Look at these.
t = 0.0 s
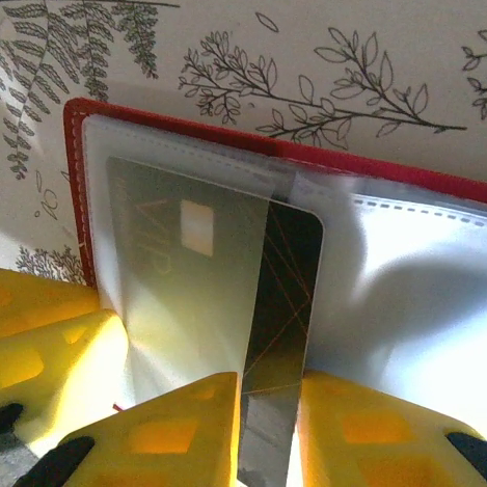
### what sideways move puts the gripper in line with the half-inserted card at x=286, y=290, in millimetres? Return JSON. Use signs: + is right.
{"right_mm": 3}

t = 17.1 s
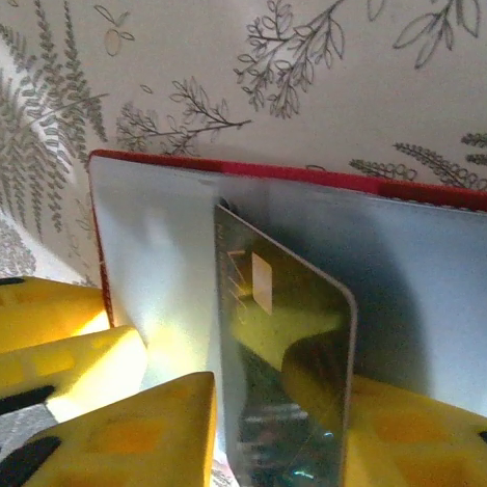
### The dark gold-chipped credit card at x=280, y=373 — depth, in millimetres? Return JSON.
{"estimate_mm": 86}

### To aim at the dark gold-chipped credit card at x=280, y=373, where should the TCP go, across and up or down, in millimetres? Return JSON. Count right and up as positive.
{"right_mm": 2, "up_mm": 10}

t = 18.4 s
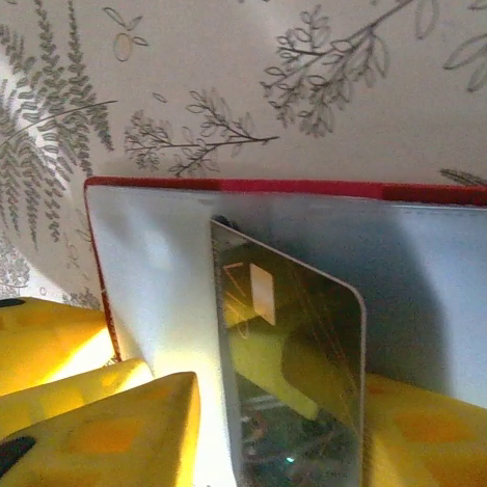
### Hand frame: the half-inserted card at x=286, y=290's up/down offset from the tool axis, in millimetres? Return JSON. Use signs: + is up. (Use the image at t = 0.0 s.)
{"up_mm": 28}

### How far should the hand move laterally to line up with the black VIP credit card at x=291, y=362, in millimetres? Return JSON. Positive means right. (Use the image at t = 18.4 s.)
{"right_mm": 5}

